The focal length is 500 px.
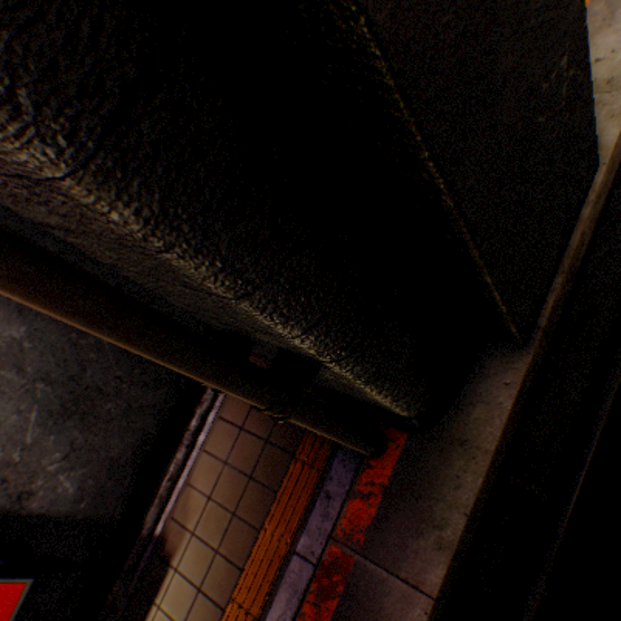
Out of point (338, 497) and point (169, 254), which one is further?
point (338, 497)

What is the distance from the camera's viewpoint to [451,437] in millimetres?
3471

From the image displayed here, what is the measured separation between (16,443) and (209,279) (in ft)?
8.68

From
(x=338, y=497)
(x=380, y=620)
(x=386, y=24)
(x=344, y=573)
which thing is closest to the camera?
(x=386, y=24)

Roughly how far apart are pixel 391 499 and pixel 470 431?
2.52 feet

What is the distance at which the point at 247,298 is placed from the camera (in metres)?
2.11

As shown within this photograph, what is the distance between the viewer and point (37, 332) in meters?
3.64

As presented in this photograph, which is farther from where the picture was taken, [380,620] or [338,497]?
[338,497]

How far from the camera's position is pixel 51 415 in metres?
3.79

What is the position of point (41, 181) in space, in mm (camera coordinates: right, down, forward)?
(-836, -385, 1644)

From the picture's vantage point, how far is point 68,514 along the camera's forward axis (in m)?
4.01

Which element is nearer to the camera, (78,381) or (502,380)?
(502,380)

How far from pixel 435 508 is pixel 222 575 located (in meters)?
1.94

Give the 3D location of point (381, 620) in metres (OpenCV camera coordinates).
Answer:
(0.49, 2.14, 3.15)

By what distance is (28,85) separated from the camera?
4.37 ft

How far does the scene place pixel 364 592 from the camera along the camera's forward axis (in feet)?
10.8

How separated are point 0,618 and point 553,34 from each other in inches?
184

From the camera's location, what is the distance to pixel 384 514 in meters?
3.47

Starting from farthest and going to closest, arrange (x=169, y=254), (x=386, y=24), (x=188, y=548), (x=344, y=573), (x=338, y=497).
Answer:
1. (x=188, y=548)
2. (x=338, y=497)
3. (x=344, y=573)
4. (x=169, y=254)
5. (x=386, y=24)

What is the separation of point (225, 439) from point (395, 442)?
1717 millimetres

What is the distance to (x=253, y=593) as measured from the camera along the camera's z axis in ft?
12.2

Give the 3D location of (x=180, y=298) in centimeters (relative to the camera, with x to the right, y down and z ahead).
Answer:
(-70, -5, 277)

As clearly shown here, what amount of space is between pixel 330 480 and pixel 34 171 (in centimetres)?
303
